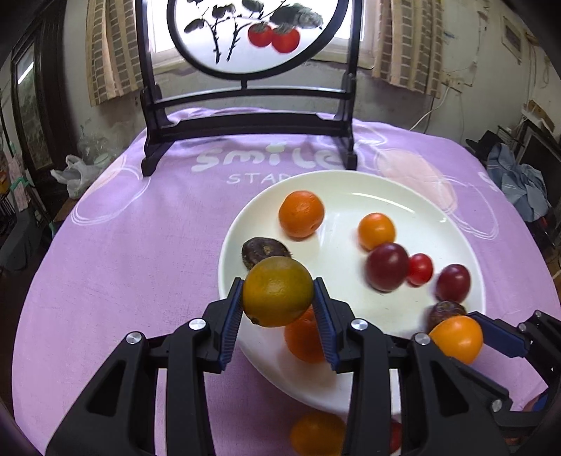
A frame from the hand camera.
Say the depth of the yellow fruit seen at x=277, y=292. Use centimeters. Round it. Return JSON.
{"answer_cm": 10}
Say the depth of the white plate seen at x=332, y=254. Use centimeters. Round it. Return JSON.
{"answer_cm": 20}
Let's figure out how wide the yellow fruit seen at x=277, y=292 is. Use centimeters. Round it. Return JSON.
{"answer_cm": 4}
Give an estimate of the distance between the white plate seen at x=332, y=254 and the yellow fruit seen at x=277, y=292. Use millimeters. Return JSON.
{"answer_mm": 115}
